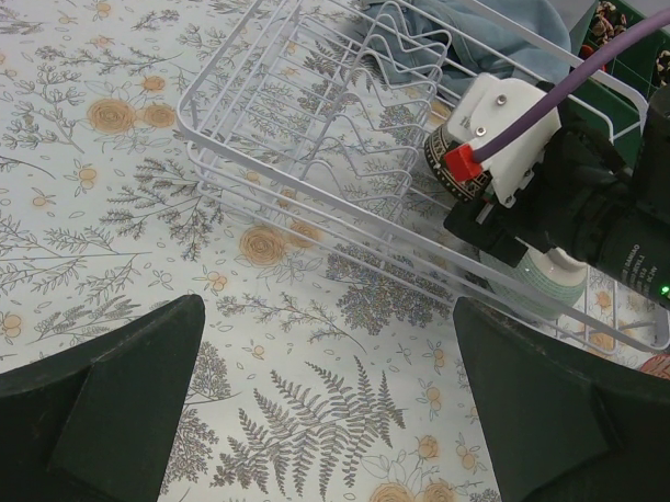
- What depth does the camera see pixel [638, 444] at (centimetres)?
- 6.2cm.
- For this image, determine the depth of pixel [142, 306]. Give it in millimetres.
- 328mm.
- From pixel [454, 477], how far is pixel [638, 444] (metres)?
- 0.332m.
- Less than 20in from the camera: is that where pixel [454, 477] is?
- Yes.
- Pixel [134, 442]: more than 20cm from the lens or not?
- No.
